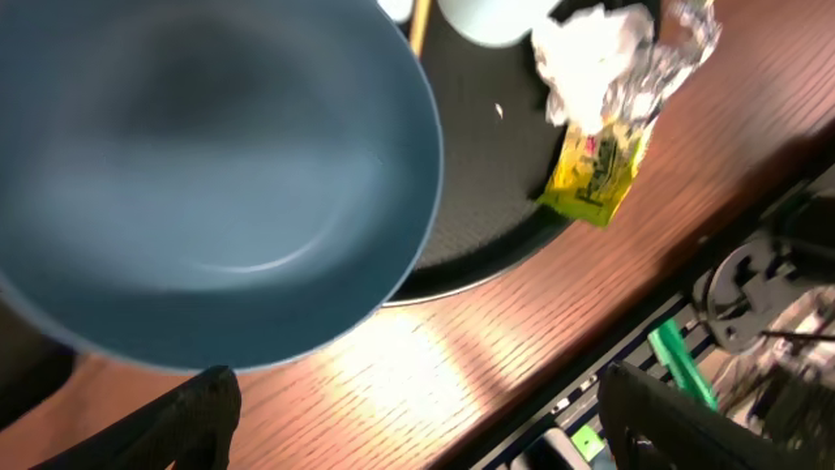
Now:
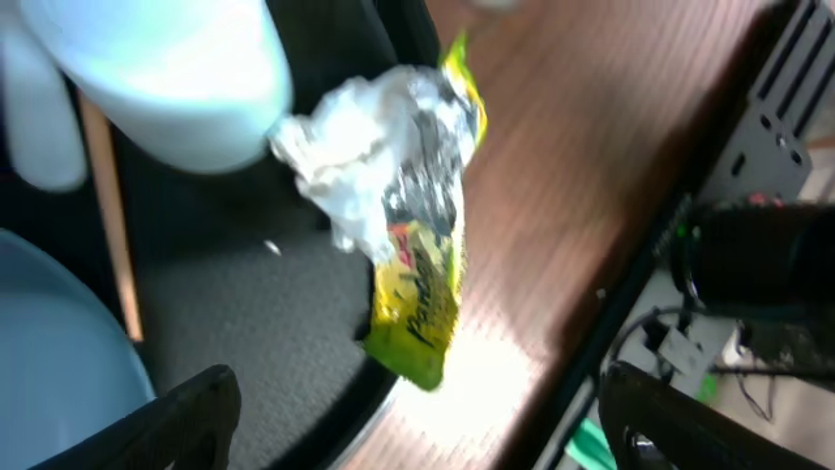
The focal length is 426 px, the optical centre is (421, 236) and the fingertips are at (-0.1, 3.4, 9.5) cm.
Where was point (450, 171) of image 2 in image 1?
[661, 84]
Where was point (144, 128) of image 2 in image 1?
out of view
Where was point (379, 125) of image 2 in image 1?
[614, 41]
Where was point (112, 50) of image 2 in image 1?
out of view
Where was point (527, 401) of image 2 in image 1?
[626, 295]
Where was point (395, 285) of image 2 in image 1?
[575, 163]
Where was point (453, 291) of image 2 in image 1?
[632, 168]
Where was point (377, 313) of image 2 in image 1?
[554, 181]
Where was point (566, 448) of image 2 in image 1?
[649, 334]
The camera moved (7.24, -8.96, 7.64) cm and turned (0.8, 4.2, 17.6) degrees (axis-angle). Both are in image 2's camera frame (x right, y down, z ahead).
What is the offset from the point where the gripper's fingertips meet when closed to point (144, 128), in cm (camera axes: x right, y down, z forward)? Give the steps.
Match in image 1: out of view, so can't triangulate
Depth ≈ 13.9 cm
Right of the camera ≈ -9.2 cm
Down from the camera ≈ -3.6 cm
From the fingertips = (right, down, depth) − fingertips = (-9.2, -3.6, 13.9) − (-0.1, 3.4, 9.5) = (-9.1, -7.0, 4.4) cm
Would closing now pinch that exact spot? no
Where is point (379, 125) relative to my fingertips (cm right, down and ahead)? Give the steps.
Match in image 1: (614, 41)
Lens distortion: small
With the camera's turn undone = (614, 41) rotated by (-0.8, -4.2, -17.6) degrees = (513, 10)
Parallax in x = 513 − 379 = 134 px
Pixels from centre = 513 − 421 = 92 px
Depth = (focal length × move right − pixels from centre × move ahead) / parallax = (426 × 7.24 − 92 × 7.64) / 134 = (3084.24 − 702.88) / 134 = 2381.36 / 134 = 17.8 cm
Right of the camera = (x − centre x) × depth / focal length = (379 − 421) × 17.8 / 426 = -1.8 cm
Down from the camera = (y − centre y) × depth / focal length = (125 − 236) × 17.8 / 426 = -4.6 cm
From the fingertips = (right, down, depth) − fingertips = (-1.8, -4.6, 17.8) − (-0.1, 3.4, 9.5) = (-1.7, -8.0, 8.3) cm
Would closing now pinch that exact spot? no
